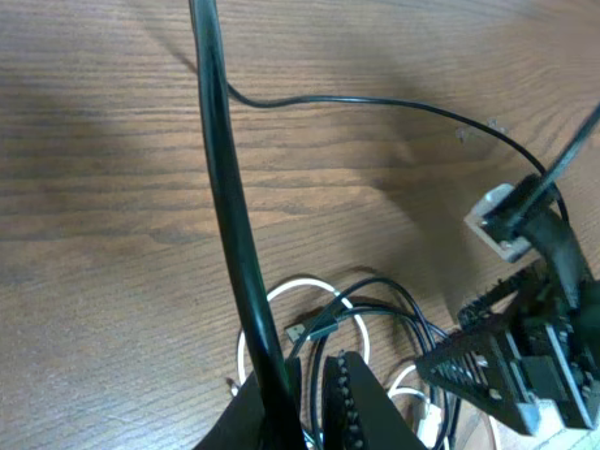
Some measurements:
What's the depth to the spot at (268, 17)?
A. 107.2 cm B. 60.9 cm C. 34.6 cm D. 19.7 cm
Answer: C
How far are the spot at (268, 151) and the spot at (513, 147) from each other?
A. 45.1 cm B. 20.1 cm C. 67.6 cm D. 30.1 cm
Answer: D
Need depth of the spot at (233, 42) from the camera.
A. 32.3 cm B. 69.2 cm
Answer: A
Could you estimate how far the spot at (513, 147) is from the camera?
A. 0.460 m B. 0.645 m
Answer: A
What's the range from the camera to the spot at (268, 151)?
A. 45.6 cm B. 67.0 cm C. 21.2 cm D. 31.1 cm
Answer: D
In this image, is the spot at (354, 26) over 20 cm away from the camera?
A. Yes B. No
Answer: A
